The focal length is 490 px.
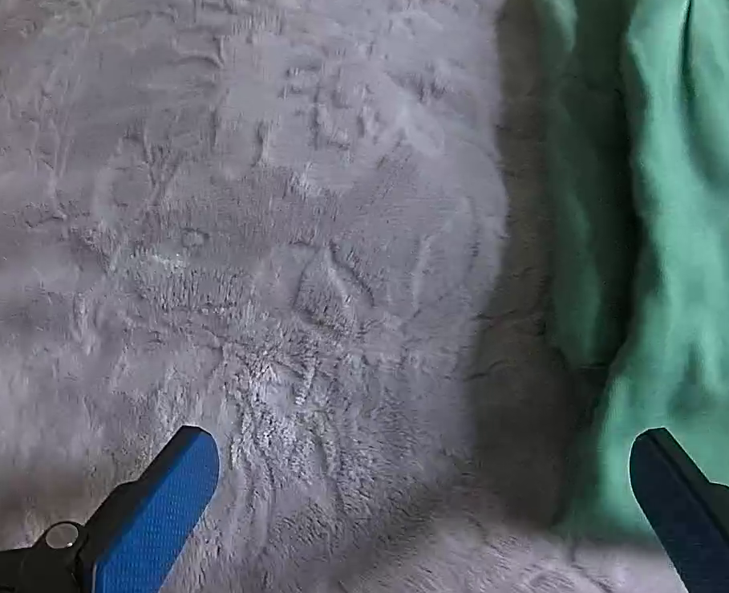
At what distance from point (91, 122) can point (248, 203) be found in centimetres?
9.0

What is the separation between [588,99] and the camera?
154 mm

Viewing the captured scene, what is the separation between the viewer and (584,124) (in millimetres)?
151

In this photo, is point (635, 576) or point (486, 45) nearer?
point (635, 576)

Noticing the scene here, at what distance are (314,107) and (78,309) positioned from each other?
0.108m

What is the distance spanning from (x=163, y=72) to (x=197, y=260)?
8.6cm

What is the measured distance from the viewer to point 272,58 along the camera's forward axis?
0.169m

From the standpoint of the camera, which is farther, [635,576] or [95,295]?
[95,295]

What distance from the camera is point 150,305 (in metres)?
0.150

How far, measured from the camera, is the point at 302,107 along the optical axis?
0.161 meters

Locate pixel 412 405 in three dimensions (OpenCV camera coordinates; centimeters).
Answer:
(1.3, 3.0, 13.6)

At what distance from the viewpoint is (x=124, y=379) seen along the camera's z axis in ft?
0.473

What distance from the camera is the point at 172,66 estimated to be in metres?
0.175

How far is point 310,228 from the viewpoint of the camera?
15.0 centimetres

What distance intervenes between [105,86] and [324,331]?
14.7cm

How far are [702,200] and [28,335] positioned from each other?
0.249 metres

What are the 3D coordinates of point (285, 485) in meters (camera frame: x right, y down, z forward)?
(-0.023, 0.052, 0.129)

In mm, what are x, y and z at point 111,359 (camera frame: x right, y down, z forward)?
(-83, 21, 147)

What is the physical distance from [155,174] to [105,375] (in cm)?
7.1

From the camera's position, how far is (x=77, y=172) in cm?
17.0
